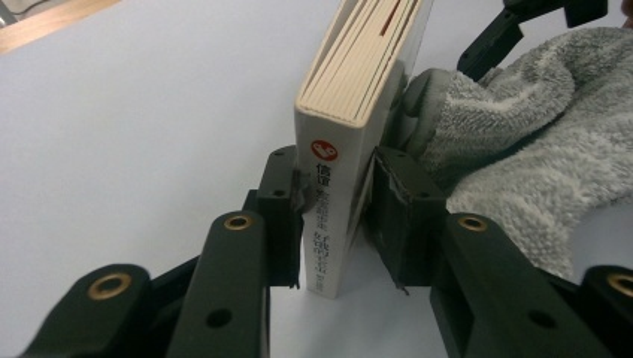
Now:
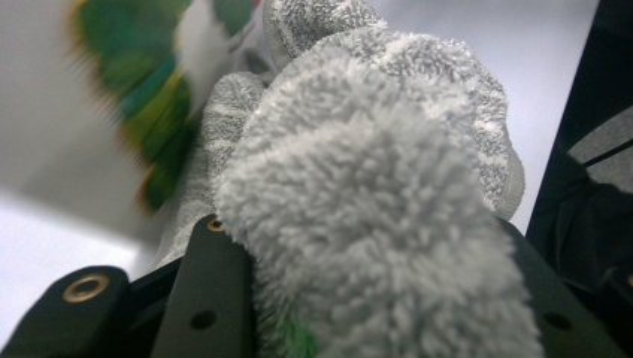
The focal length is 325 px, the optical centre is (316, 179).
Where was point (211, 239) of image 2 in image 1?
on the gripper
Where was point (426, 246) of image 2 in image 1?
out of view
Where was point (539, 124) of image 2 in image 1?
out of view
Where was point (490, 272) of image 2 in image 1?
out of view
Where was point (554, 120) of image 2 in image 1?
out of view
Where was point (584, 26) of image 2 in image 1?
out of view
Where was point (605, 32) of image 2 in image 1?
out of view
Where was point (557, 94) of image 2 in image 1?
out of view
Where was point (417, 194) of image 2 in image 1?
out of view
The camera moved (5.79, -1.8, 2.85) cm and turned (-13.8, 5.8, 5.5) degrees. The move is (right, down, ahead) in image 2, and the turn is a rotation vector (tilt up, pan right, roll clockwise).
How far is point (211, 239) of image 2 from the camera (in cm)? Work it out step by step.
Same point in image 1: it moves with the camera, so can't triangulate
Estimated depth: about 7.1 cm
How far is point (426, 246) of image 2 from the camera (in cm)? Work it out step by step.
Same point in image 1: out of view, so can't triangulate
Estimated depth: about 5.7 cm
